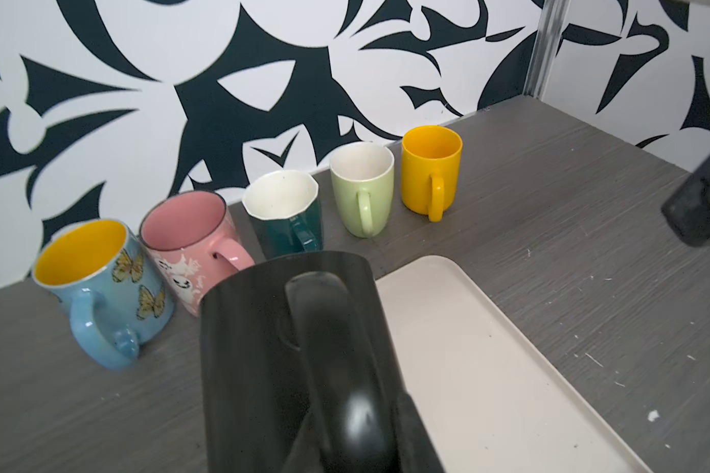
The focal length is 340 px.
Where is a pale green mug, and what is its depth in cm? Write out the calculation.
Location: (362, 163)
Edges: (333, 189), (393, 189)
Apparent size = 393 - 333 = 60 px
Physical size: about 7.5 cm
Distance from the camera = focal length * physical size / apparent size = 340 * 7.5 / 60 = 42.5 cm
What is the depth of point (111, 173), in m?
0.488
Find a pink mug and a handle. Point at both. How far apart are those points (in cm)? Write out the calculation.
Pink mug: at (205, 263), depth: about 34.5 cm
Handle: at (117, 355), depth: about 31.9 cm
Gap in the image plane: about 10.5 cm
Depth gap = 34.5 - 31.9 = 2.6 cm
Straight-line distance = sqrt(gap in the image plane^2 + depth gap^2) = sqrt(10.5^2 + 2.6^2) = 10.8 cm
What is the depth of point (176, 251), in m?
0.326
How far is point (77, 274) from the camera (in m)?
0.358
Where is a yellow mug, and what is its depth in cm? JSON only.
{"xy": [430, 144], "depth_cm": 49.9}
